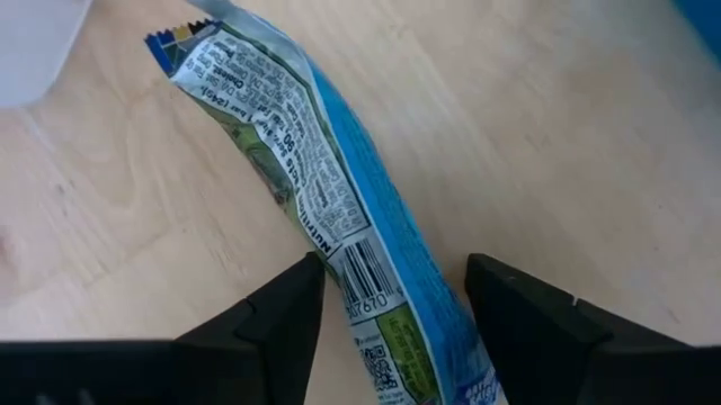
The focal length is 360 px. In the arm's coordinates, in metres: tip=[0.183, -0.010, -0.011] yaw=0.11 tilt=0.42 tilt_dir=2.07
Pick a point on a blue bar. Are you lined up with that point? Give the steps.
Blue bar: at (327, 214)
Spot straight below the gripper: (398, 266)
Gap right in the picture ≈ -0.014 m
Gap up in the picture ≈ 0.016 m
Picture right, in the arm's axes = (cos(yaw), sin(yaw)) = (cos(0.11), sin(0.11)) = (0.994, 0.110)
Picture up, in the arm's axes = (-sin(yaw), cos(yaw)) = (-0.110, 0.994)
Move = gap right × picture right + gap up × picture up = -0.014 × (0.994, 0.110) + 0.016 × (-0.110, 0.994) = (-0.016, 0.014) m
Target = tip + move = (0.183, -0.010) + (-0.016, 0.014) = (0.167, 0.004) m
Length of the move = √((-0.016)² + 0.014²) = 0.021 m
Lined up (within 0.02 m)? 0.021 ≥ 0.02, so no
